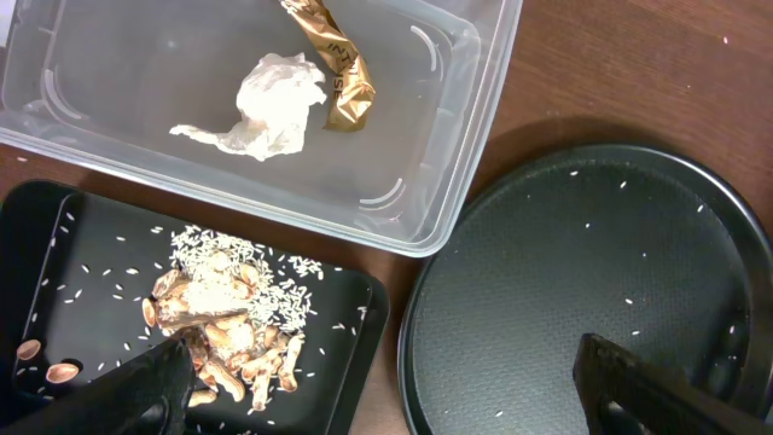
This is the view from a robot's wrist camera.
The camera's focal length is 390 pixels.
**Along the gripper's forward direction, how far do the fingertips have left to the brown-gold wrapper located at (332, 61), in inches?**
9.4 in from the fingertips.

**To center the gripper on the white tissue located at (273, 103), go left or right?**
Left!

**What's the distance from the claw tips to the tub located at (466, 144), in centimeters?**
My estimate: 16.2 cm.

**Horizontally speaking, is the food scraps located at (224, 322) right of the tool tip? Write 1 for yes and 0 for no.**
0

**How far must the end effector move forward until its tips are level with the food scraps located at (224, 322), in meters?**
0.174 m.

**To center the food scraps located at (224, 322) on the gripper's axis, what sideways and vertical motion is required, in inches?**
To line the gripper up with the food scraps located at (224, 322) in its own frame, it should move 5.1 in to the left and 5.5 in down.

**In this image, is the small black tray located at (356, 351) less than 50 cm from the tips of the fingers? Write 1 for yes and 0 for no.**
1

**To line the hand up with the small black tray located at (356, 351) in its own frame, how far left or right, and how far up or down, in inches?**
Move 1.0 in to the left and 7.0 in down.

